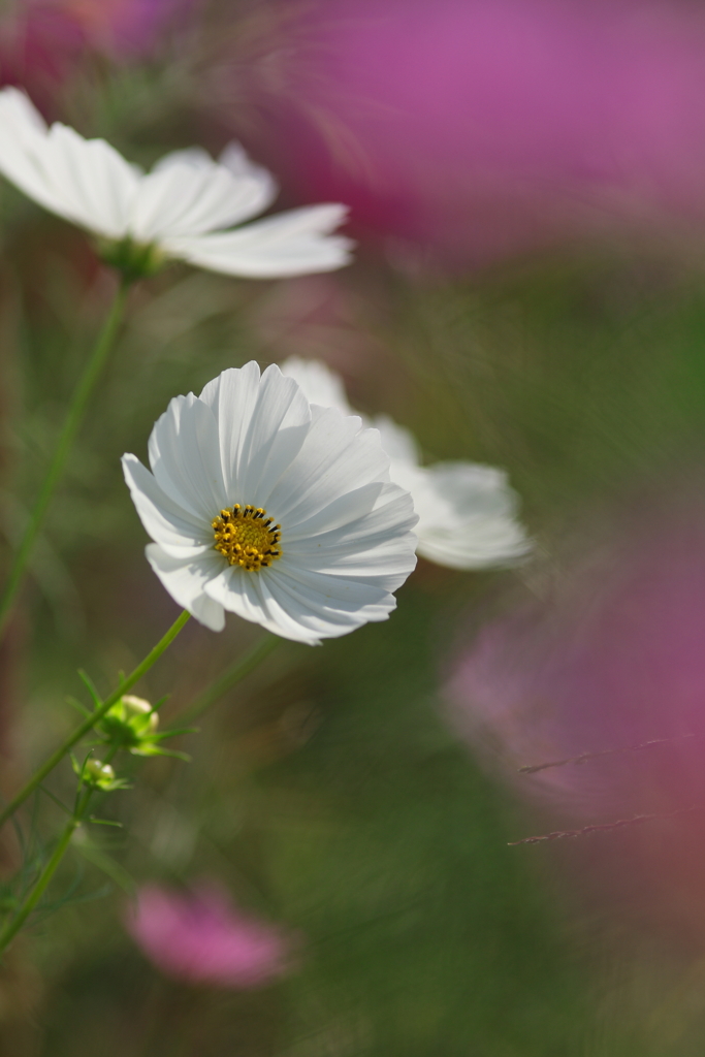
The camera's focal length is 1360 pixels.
[request] Which one's further back, the magenta blurred flower at column 205, row 937 or the flower disc florets?
[reply] My answer is the magenta blurred flower.
[request] Planning a pinch grasp on the flower disc florets: how wide is it?
[reply] Looks like 0.014 meters.
[request] Is the width of the white cosmos flower at column 273, row 509 above 0.1 meters?
[reply] no
